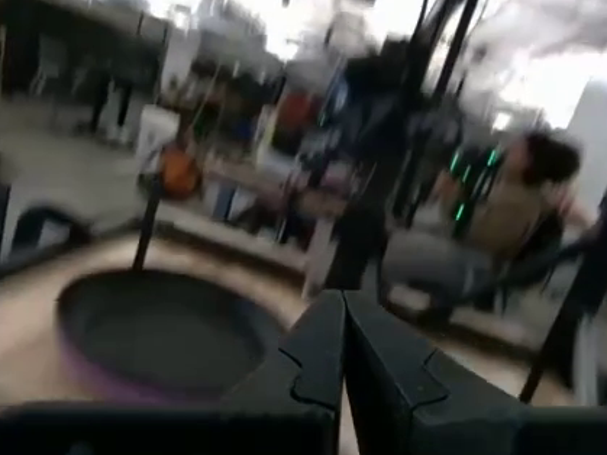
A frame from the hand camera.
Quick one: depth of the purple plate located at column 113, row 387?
299 millimetres.
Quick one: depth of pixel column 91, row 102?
4808 millimetres.
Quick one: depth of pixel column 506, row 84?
4303 millimetres.
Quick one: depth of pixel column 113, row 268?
431 millimetres.
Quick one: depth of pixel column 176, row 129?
4665 millimetres.
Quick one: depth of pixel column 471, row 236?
1928 millimetres.
